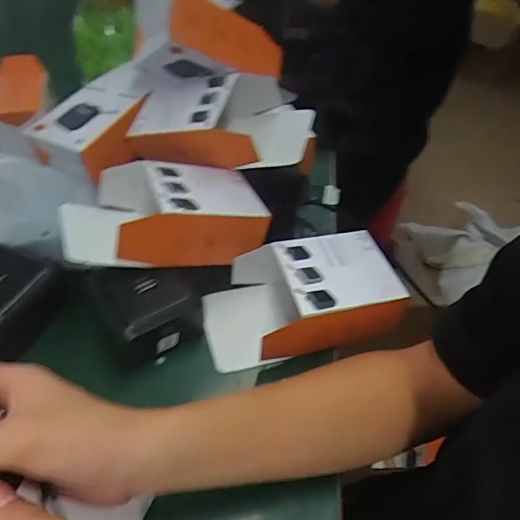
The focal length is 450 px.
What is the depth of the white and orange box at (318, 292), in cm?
45.1
